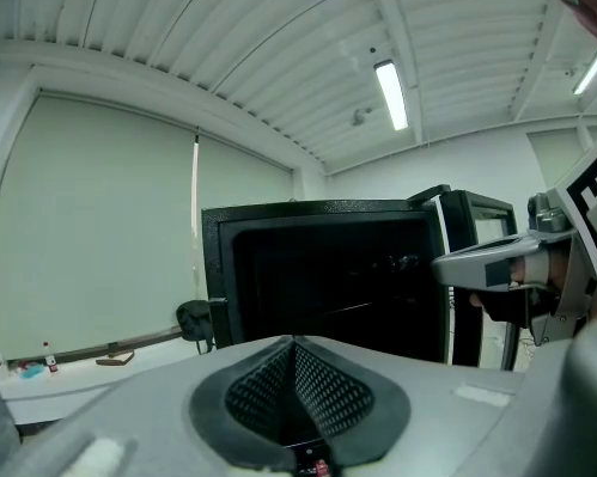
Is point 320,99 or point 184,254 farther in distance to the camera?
point 320,99

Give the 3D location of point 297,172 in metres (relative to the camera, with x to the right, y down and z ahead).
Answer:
(-0.015, -1.191, 3.177)

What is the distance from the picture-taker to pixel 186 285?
59.87 inches

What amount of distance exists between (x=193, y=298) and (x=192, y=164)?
1409 millimetres

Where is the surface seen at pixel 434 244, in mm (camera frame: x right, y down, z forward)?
(231, 8, 268)

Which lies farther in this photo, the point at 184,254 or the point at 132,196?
the point at 184,254

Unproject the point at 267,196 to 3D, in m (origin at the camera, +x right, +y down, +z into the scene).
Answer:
(-0.457, -0.626, 2.626)

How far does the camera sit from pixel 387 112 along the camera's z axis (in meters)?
2.257

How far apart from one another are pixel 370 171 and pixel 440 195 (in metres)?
3.406

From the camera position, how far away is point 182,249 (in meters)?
1.538

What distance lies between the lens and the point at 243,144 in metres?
2.295

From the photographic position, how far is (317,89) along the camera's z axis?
184.7cm

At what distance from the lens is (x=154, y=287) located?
126.8cm

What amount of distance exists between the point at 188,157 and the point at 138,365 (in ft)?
6.507

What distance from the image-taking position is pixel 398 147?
2.827 metres

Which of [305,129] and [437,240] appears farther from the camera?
[305,129]

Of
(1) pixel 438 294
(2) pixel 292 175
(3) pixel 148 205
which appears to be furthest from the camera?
(2) pixel 292 175

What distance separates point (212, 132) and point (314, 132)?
61.55 inches

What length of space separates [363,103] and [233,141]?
1.822 metres

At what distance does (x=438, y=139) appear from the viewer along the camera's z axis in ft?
7.755

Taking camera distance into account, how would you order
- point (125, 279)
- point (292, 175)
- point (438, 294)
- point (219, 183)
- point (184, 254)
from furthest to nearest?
point (292, 175) > point (219, 183) > point (184, 254) > point (125, 279) > point (438, 294)

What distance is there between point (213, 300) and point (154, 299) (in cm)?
163.5

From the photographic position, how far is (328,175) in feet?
12.162
